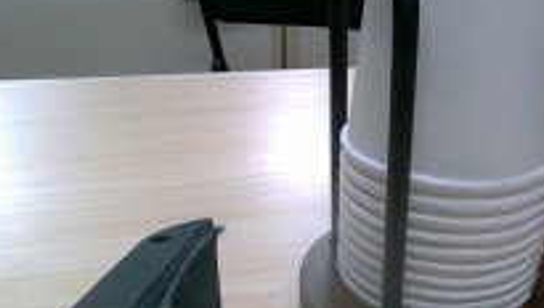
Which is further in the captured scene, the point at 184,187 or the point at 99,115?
the point at 99,115

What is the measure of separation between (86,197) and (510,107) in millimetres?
223

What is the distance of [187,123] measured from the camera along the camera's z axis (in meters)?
0.412

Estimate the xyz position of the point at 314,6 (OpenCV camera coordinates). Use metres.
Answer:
(0.078, -0.250, 1.022)

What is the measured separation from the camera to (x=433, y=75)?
0.519ft

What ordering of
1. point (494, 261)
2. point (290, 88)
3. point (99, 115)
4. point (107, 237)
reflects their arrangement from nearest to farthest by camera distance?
point (494, 261) → point (107, 237) → point (99, 115) → point (290, 88)

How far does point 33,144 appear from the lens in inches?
14.81

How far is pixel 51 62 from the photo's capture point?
4.965ft

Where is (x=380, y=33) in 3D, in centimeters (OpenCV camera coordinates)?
(3.2, -3.5, 16.8)

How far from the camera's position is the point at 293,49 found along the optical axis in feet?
5.255

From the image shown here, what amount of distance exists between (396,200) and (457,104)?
32 millimetres

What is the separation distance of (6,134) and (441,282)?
31.5cm

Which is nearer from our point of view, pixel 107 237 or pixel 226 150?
pixel 107 237

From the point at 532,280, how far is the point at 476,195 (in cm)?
5.1

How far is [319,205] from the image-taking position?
29.3cm

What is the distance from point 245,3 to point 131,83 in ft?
1.932

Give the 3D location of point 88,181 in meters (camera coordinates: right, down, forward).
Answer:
(-0.096, 0.016, 0.326)

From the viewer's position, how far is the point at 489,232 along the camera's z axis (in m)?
0.167

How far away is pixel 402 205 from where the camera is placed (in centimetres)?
15.6

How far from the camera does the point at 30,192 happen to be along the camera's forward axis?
1.030ft

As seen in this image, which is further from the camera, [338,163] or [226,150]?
[226,150]

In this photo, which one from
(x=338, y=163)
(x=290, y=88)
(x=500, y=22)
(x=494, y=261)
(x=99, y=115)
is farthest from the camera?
(x=290, y=88)

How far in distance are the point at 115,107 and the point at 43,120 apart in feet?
0.162
